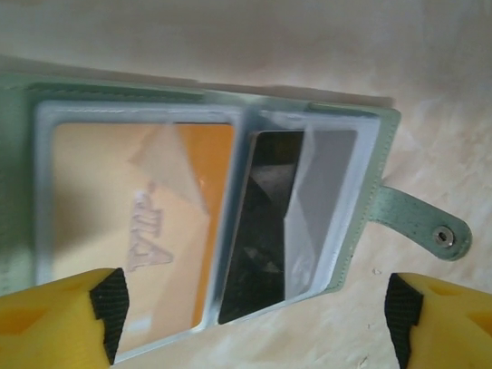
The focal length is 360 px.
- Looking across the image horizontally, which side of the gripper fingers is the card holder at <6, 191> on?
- Left.
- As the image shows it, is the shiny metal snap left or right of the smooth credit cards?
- Right.
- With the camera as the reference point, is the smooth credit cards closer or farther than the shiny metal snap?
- Closer.
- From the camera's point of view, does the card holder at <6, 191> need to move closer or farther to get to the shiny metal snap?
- Farther.
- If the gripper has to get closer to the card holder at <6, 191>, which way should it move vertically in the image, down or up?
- Up.
